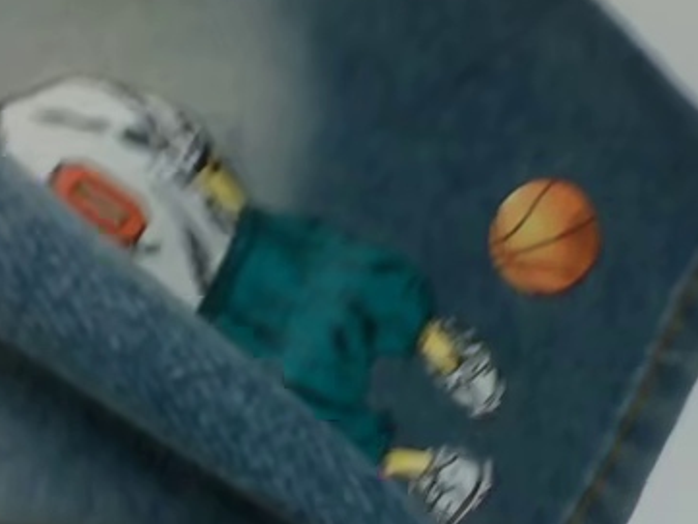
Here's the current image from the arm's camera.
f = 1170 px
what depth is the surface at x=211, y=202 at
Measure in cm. 26.7
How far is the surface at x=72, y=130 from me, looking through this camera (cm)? 26.3
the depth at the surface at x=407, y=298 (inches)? 11.1
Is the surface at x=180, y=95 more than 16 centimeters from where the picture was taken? yep
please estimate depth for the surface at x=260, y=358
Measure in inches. 10.7
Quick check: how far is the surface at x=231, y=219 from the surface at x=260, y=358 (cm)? 3.3
